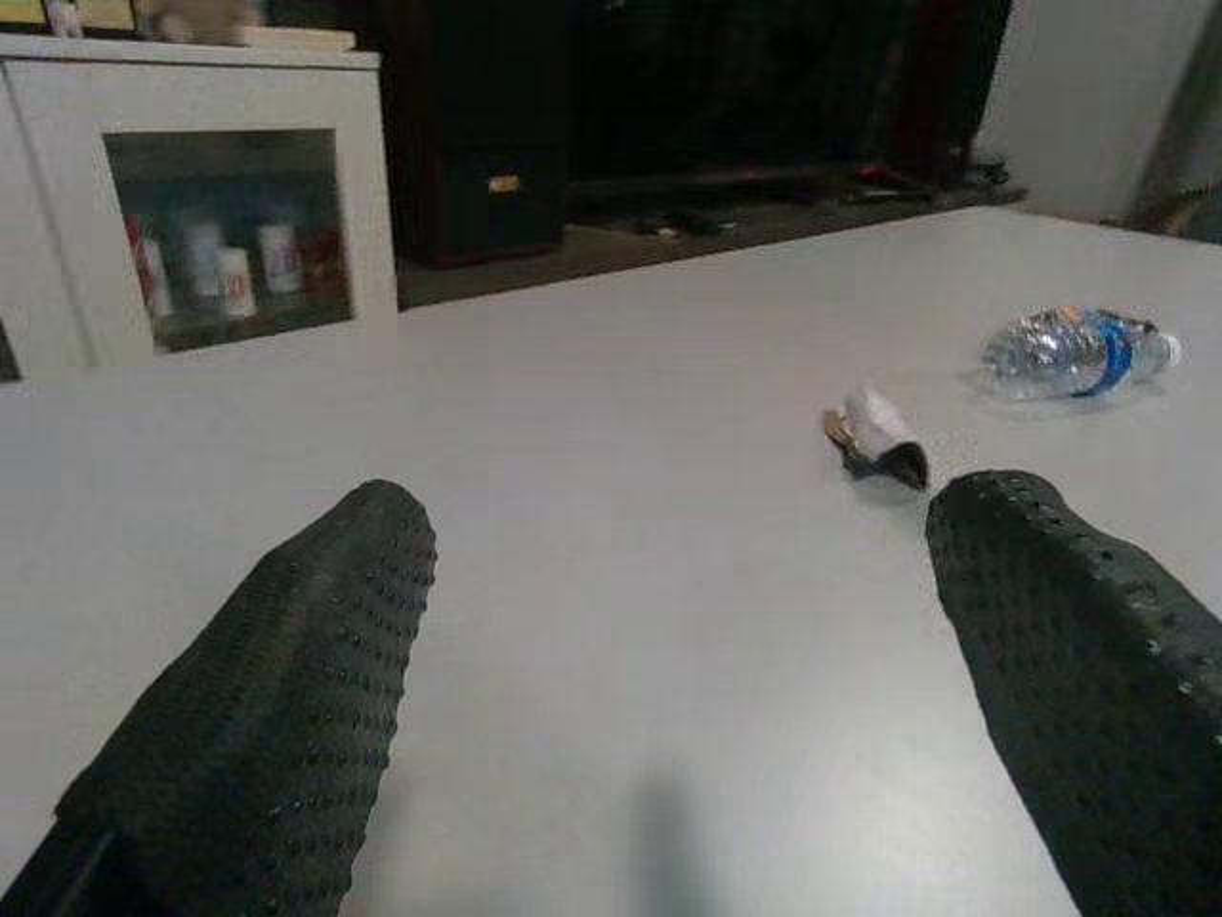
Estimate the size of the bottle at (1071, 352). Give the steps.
True size ≈ 12.2 cm
Opposite edges: (984, 358), (1181, 346)
Size in the image = √((1181 − 984)² + (358 − 346)²) = 197 px
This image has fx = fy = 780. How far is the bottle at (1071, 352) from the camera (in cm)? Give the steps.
Distance from the camera = focal length × true size ÷ size in the image = 780 × 12.2 ÷ 197 = 48.3 cm
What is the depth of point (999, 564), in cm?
8.5
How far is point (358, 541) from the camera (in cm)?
8.1
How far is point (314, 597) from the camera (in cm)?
7.1
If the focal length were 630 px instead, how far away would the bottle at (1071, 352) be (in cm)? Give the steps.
Distance from the camera = focal length × true size ÷ size in the image = 630 × 12.2 ÷ 197 = 39.0 cm
